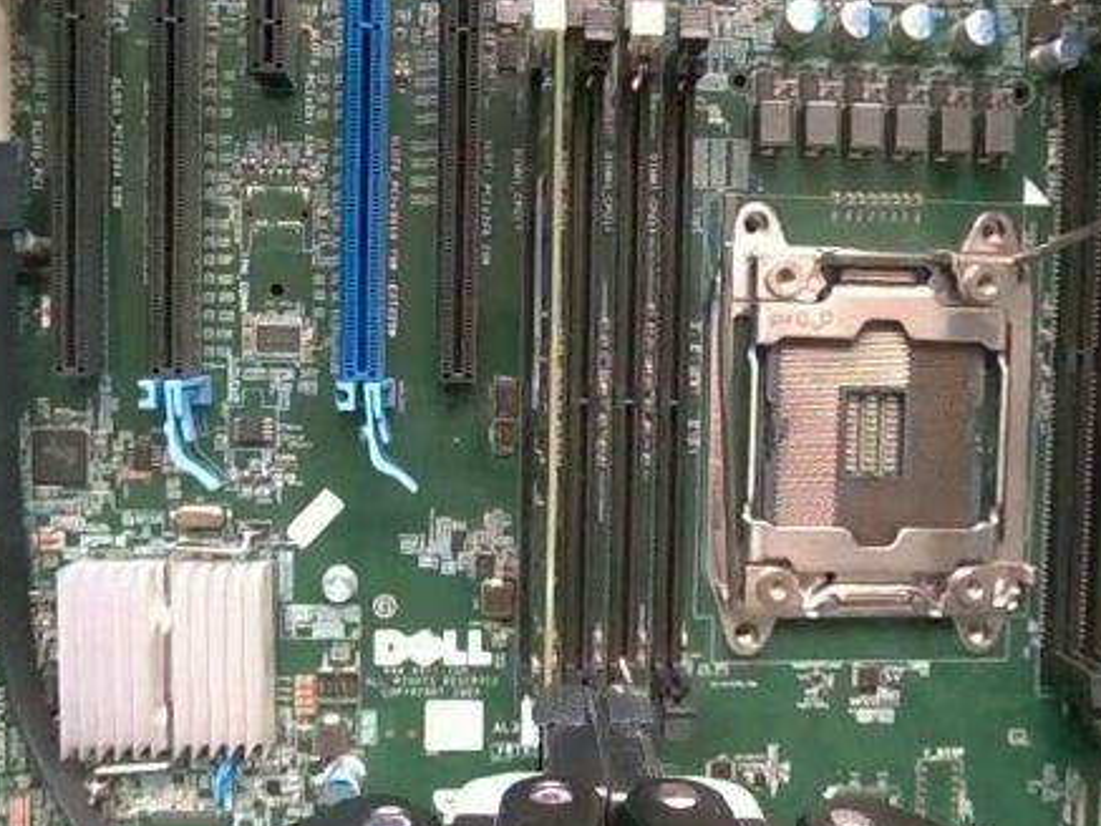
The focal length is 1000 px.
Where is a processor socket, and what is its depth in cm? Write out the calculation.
Position in the image: (870, 462)
Edges: (869, 253), (869, 615)
Apparent size = 615 − 253 = 362 px
Actual size ≈ 8.2 cm
Depth = focal length × actual size ÷ apparent size = 1000 × 8.2 ÷ 362 = 22.7 cm
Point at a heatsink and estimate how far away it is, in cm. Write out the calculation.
Position in the image: (165, 640)
Edges: (59, 659), (273, 659)
Apparent size = 273 − 59 = 214 px
Actual size ≈ 4.5 cm
Depth = focal length × actual size ÷ apparent size = 1000 × 4.5 ÷ 214 = 21.0 cm
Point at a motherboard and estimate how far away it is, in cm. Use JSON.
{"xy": [545, 180], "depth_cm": 21.0}
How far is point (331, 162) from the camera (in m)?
0.219
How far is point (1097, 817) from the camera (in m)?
0.237
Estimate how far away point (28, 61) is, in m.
0.213
